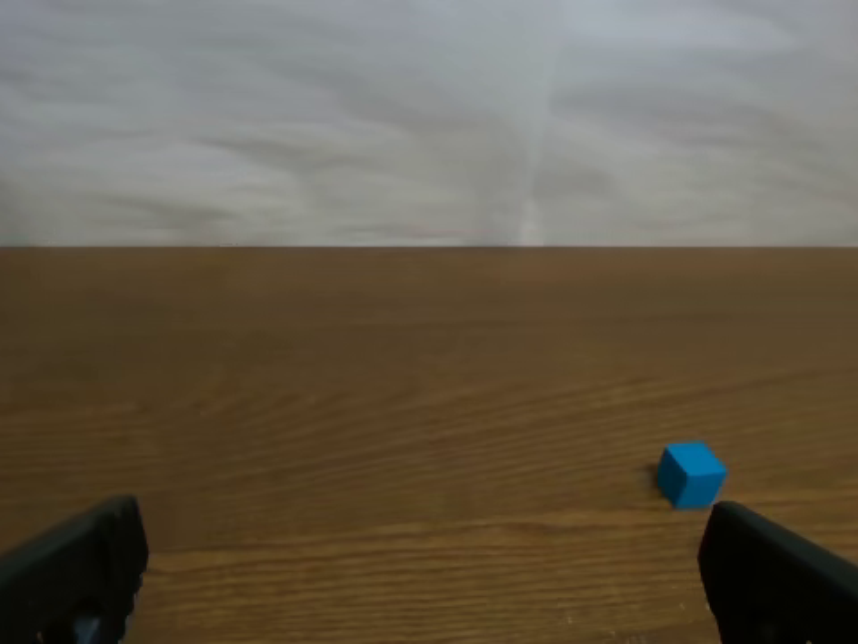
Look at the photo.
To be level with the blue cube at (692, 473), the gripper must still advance 20.0 cm.
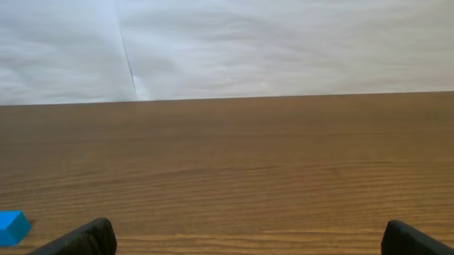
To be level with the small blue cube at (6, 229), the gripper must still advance 14.3 cm.
